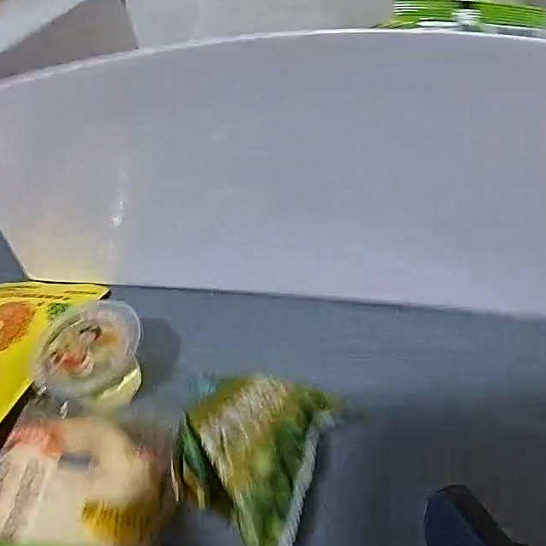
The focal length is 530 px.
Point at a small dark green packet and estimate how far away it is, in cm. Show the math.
Pixel: (256, 451)
Edges: (176, 440), (311, 485)
Apparent size = √((311 − 176)² + (485 − 440)²) = 142 px
Actual size ≈ 4.4 cm
Depth = focal length × actual size / apparent size = 530 × 4.4 / 142 = 16.4 cm
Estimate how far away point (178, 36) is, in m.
0.345
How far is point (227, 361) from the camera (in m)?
0.220
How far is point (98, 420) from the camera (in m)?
0.196
